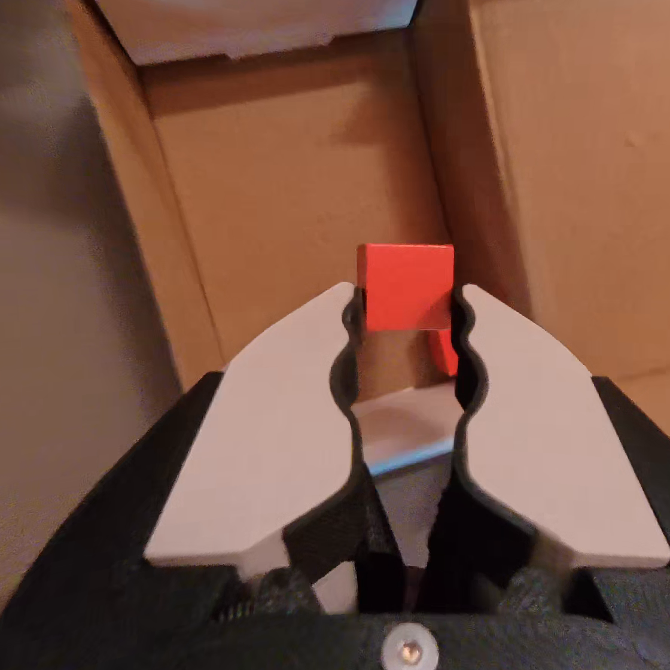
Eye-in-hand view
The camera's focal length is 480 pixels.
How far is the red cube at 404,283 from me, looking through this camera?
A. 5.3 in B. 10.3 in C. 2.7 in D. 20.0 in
A. 5.3 in
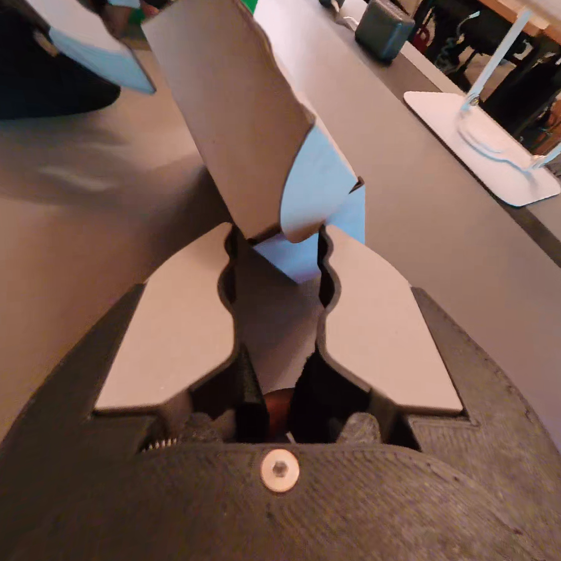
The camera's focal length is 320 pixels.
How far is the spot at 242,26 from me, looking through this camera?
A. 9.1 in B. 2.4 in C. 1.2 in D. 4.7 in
D. 4.7 in
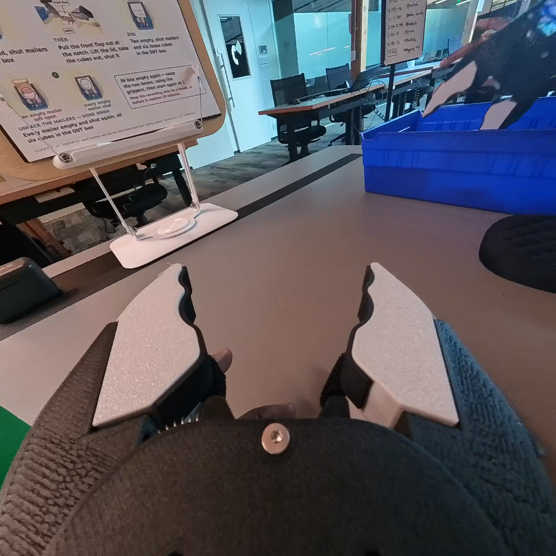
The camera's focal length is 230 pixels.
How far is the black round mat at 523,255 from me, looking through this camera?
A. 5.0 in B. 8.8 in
B. 8.8 in
